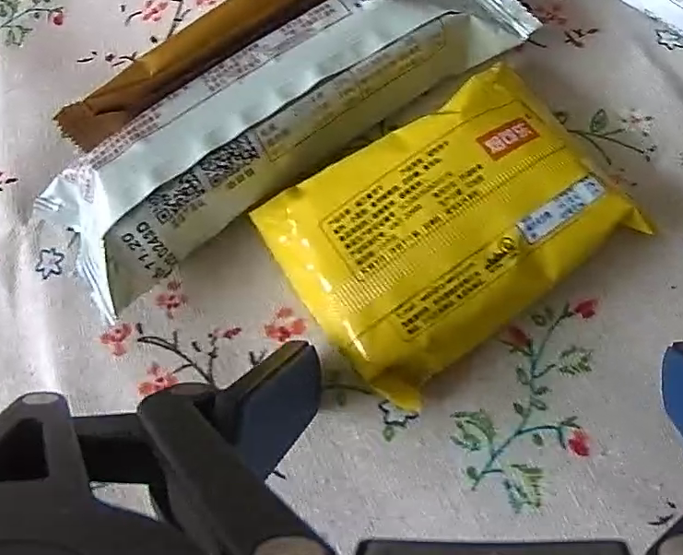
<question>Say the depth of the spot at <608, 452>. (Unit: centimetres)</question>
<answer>Close to 14.8cm.</answer>
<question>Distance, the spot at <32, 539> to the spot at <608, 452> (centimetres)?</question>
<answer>Straight line: 12.7cm.</answer>
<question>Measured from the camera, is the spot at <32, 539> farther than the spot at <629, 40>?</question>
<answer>no</answer>
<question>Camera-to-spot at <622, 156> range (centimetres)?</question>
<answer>Roughly 17.6cm from the viewpoint.</answer>
